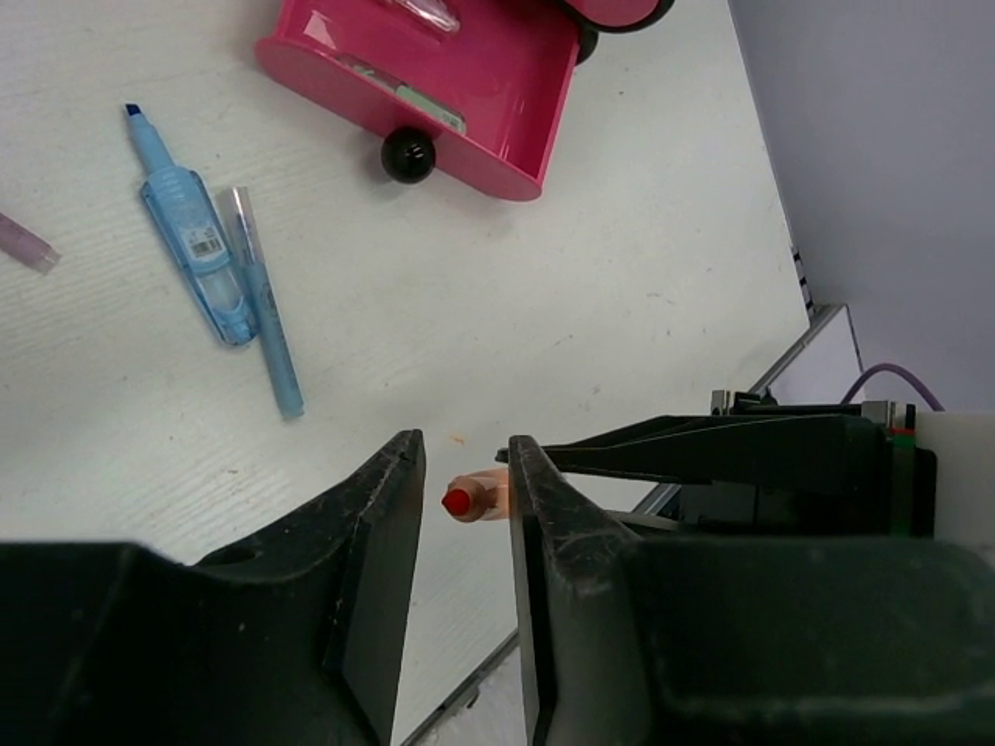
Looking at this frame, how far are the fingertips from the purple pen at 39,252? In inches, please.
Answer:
8.7 in
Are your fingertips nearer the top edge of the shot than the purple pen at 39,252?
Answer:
no
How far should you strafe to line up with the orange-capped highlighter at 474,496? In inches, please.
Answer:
0.1 in right
